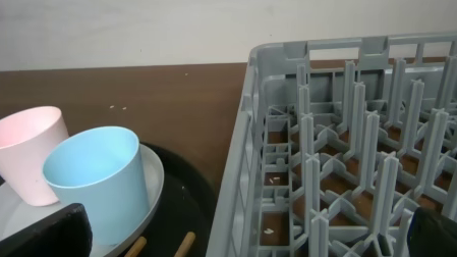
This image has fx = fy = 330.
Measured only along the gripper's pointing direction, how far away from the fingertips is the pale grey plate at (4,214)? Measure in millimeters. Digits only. 185
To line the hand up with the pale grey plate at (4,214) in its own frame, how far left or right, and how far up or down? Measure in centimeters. 24.9 to the left, then 17.6 down
